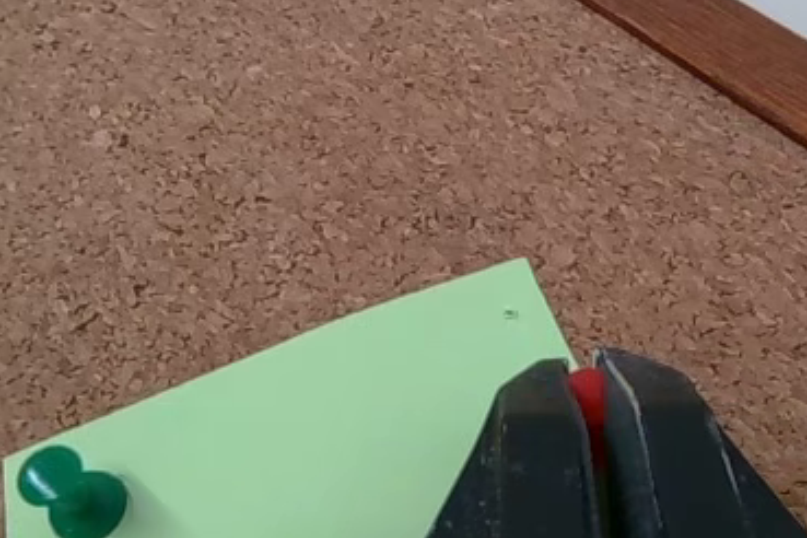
If the green note near (x=283, y=534) tows the green pushpin near (x=77, y=495) behind it, which way is the pair heading in the image, left or right?
Right
If the arm was aimed at the green pushpin near (x=77, y=495) but stopped at the green note near (x=283, y=534), on which side of its target did it miss, right or left?
Right
